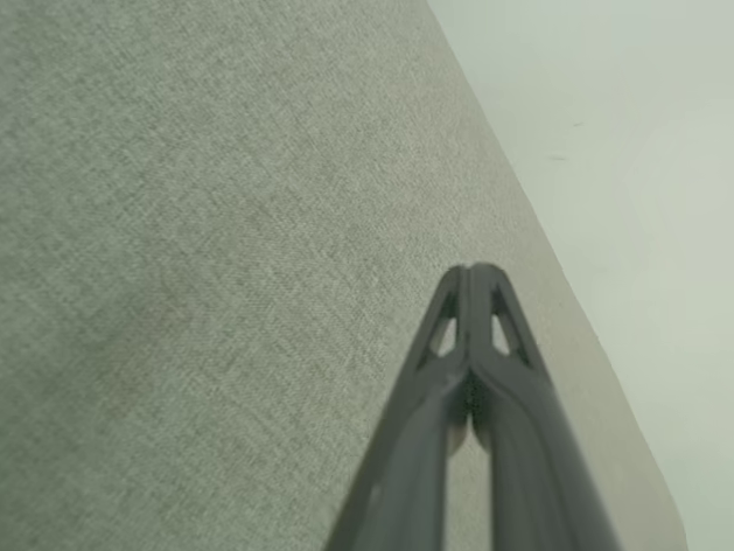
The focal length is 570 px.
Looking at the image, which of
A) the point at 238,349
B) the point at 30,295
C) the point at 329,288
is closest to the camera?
the point at 30,295

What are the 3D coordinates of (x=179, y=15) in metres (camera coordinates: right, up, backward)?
(-0.056, 0.079, -0.177)

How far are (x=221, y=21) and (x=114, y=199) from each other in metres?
0.080

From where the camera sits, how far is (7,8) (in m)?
0.135

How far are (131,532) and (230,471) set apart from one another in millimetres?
28

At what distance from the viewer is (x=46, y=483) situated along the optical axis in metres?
0.123

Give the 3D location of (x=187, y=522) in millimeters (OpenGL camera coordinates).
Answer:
(-43, -60, -144)

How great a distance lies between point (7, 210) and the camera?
0.418ft

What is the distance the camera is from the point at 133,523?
134 mm

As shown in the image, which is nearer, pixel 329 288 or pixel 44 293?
pixel 44 293

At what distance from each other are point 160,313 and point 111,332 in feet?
0.043

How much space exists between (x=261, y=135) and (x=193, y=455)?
102 millimetres

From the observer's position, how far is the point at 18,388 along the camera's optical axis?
12.2 cm

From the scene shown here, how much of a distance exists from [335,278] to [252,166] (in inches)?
1.88

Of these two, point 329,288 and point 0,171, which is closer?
point 0,171

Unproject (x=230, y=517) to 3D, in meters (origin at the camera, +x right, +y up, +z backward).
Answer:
(-0.035, -0.063, -0.153)

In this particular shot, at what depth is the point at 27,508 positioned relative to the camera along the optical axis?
0.119 metres

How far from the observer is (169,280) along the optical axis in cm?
15.3

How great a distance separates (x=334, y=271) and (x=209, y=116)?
0.212ft

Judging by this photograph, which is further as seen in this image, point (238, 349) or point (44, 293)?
point (238, 349)

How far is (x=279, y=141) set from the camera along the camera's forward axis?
199 mm

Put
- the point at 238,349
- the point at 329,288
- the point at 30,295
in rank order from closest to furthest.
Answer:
1. the point at 30,295
2. the point at 238,349
3. the point at 329,288

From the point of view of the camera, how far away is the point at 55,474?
12.4 centimetres
